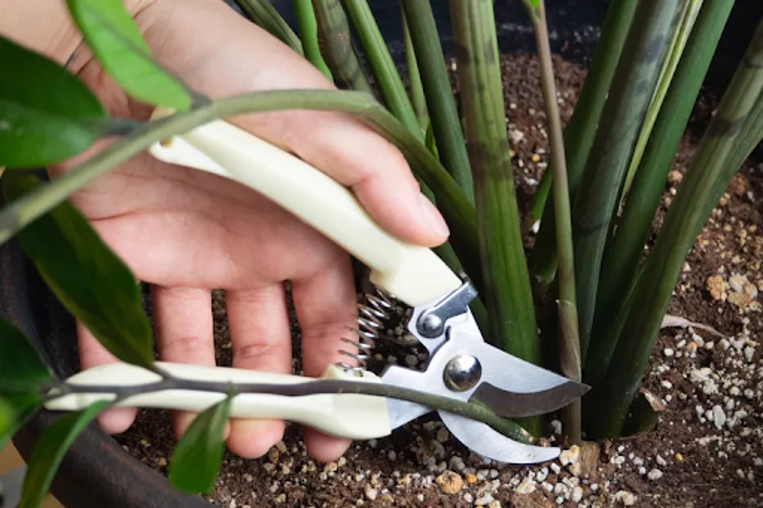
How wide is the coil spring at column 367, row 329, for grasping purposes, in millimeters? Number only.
11
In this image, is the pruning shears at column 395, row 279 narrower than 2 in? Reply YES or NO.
NO
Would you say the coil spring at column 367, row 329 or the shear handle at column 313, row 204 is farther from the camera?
coil spring
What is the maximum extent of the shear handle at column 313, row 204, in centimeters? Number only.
10.6
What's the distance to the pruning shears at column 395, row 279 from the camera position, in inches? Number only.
15.1
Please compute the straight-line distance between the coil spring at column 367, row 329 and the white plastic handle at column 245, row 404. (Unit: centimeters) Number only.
7.5
